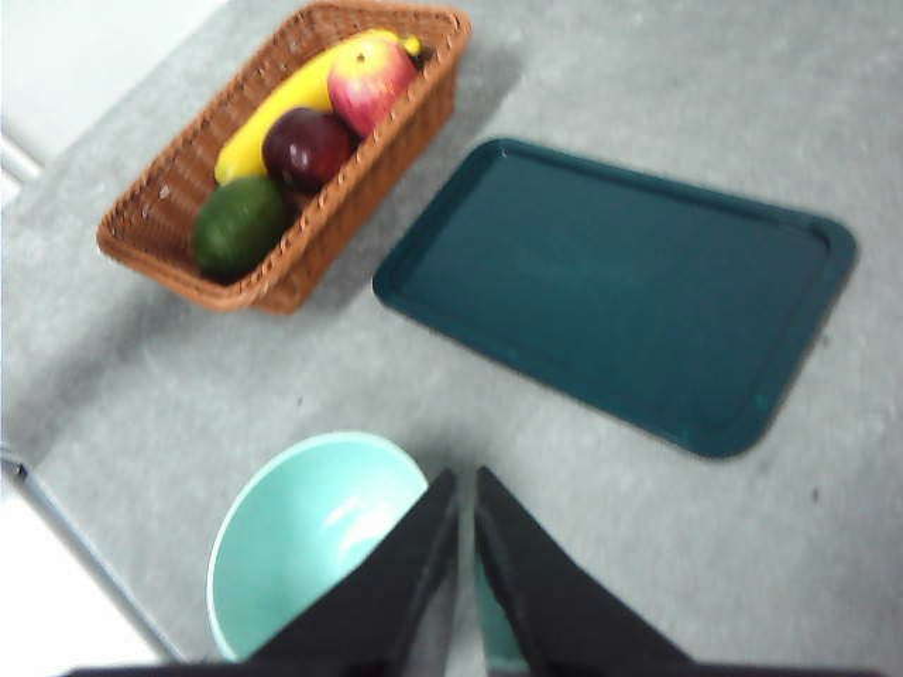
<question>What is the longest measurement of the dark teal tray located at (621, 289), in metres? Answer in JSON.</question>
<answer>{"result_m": 0.265}</answer>
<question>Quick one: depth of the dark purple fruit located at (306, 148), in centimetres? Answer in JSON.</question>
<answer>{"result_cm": 46.4}</answer>
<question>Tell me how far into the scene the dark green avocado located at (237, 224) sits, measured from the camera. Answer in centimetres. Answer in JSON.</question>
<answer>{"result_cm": 44.5}</answer>
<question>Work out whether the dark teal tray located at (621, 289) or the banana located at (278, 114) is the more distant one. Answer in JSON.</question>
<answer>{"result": "banana"}</answer>
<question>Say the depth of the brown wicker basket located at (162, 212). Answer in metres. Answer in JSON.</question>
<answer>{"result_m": 0.515}</answer>
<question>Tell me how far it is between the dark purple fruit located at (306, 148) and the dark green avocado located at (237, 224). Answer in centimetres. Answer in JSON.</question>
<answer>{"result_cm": 7.6}</answer>
